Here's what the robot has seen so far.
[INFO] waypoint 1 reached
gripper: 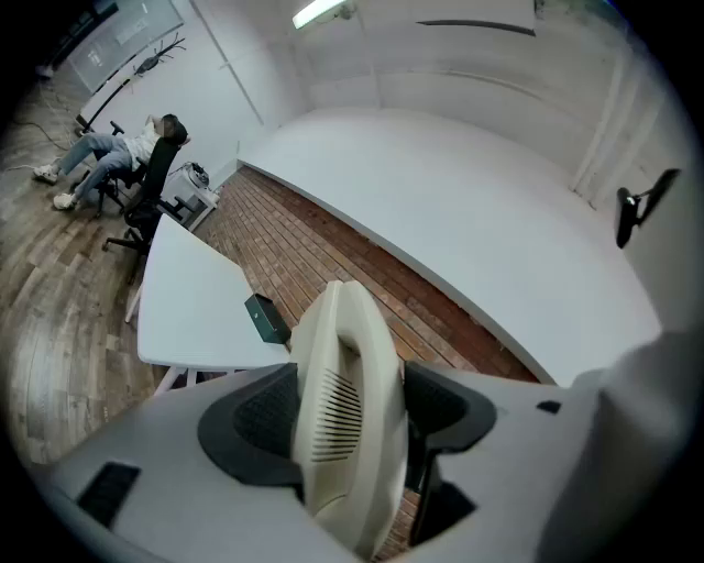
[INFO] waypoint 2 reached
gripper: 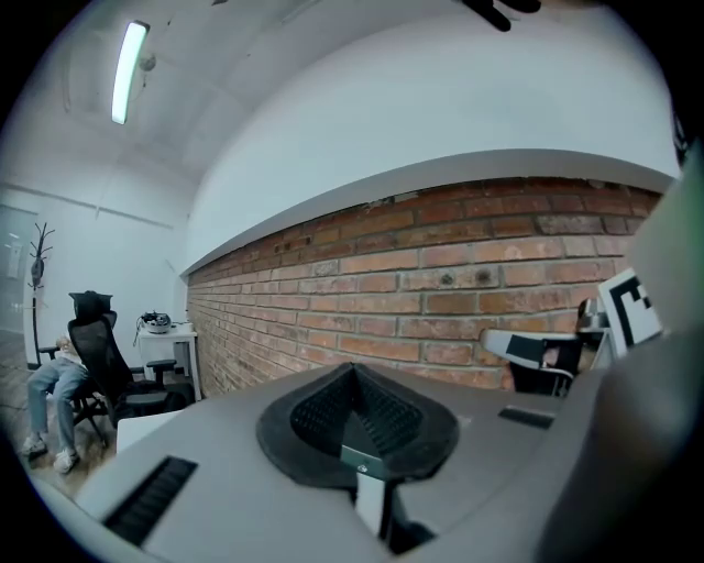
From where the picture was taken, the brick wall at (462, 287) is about 13.6 inches away.
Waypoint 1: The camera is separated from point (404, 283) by 29.6 inches.
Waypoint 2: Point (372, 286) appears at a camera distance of 18.1 inches.
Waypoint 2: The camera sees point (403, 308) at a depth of 16.1 inches.
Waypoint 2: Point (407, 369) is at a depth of 15.1 inches.
